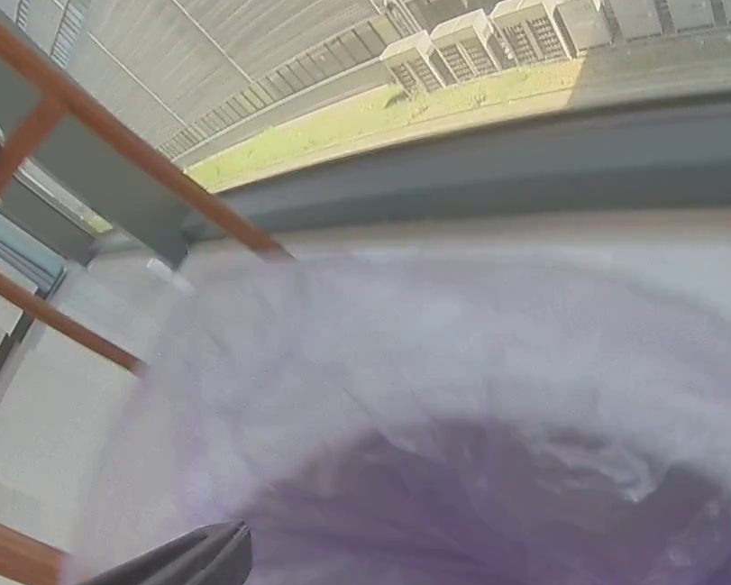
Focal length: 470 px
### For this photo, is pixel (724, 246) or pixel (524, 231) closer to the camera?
pixel (724, 246)

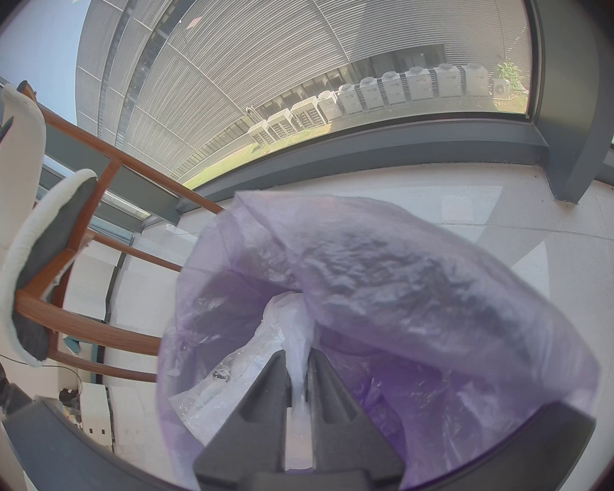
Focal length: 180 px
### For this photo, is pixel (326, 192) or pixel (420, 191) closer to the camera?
pixel (420, 191)

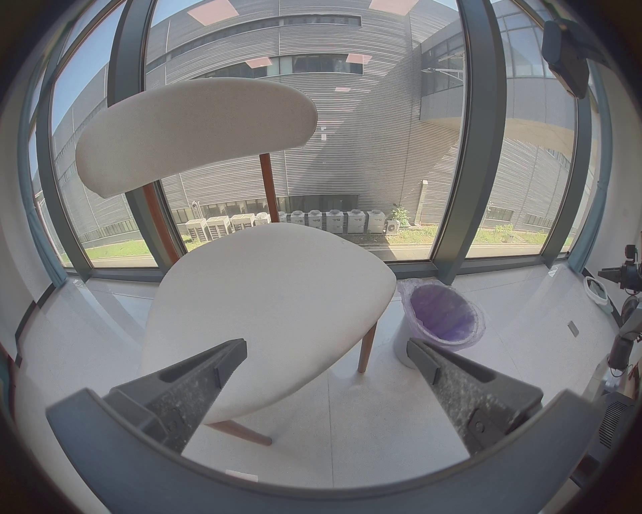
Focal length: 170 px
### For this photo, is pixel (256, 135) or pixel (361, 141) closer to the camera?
pixel (256, 135)

